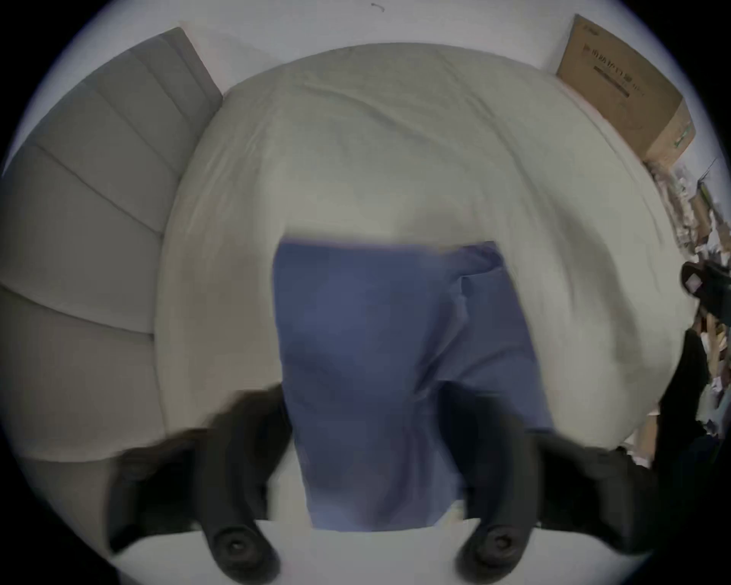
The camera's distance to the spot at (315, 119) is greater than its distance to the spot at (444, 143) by 3.4 centimeters.
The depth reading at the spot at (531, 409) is 14.1 centimeters.
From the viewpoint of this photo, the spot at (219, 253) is 20.7 centimeters away.
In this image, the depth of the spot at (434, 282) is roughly 17.8 centimeters.
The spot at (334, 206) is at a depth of 20.4 centimeters.
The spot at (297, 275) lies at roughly 18.9 centimeters from the camera.
